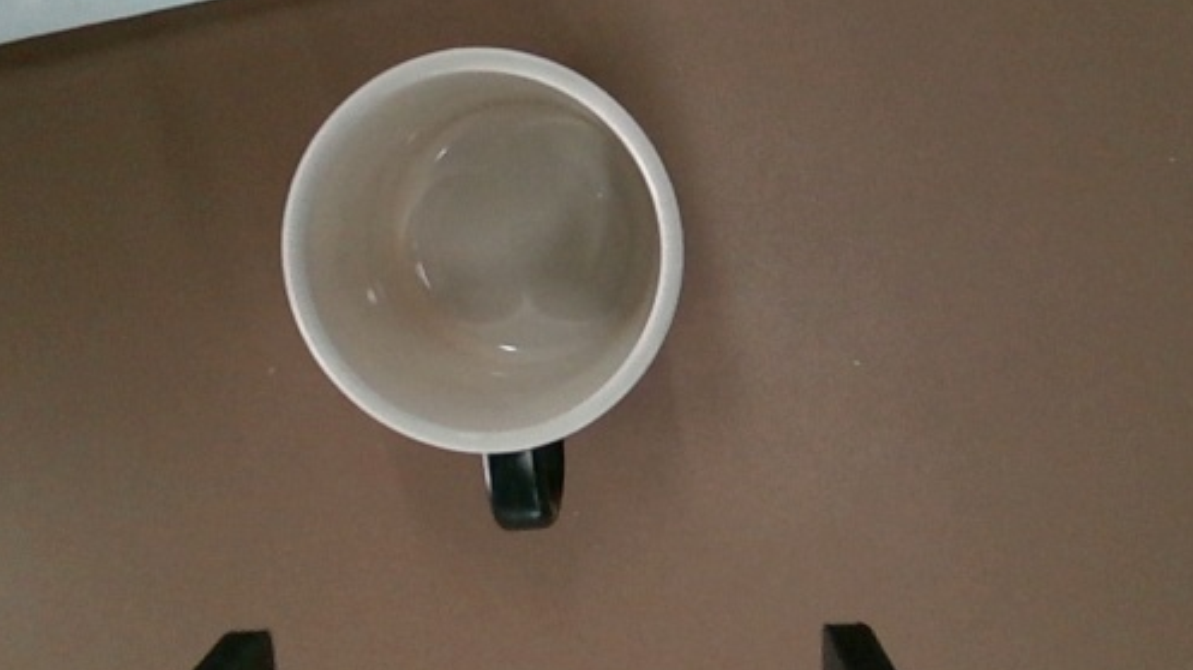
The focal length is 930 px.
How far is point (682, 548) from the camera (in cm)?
31.3
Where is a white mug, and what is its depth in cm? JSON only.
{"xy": [486, 250], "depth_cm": 30.3}
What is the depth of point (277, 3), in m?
0.296
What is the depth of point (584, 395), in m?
0.229
